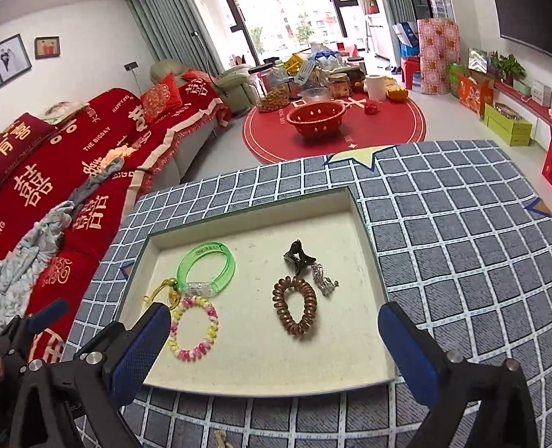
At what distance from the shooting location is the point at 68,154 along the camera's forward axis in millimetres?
1140

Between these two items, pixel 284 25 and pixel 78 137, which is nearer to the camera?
pixel 78 137

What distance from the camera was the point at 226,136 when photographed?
7.018ft

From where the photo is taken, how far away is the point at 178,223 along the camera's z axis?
0.388 meters

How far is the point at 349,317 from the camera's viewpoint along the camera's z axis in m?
0.201

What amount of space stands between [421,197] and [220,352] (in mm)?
292

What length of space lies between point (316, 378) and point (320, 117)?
75.5 centimetres

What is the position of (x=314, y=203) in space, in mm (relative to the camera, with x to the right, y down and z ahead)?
(45, -24, 289)

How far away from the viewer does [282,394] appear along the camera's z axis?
141mm

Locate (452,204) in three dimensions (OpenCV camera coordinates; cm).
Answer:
(21.9, -2.7, 24.9)

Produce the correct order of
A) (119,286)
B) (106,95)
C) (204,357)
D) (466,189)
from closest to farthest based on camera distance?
(204,357), (466,189), (119,286), (106,95)

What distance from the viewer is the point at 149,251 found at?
0.327 m

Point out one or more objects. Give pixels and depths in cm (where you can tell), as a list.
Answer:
- yellow cord bracelet [162,292]
- checked cloth [460,262]: 19.7 cm

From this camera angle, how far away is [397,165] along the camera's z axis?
1.073 ft

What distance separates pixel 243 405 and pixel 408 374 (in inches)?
6.39

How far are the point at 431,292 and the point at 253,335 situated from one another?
0.173 metres

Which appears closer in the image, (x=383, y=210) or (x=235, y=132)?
(x=383, y=210)

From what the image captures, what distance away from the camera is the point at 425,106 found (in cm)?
161.8
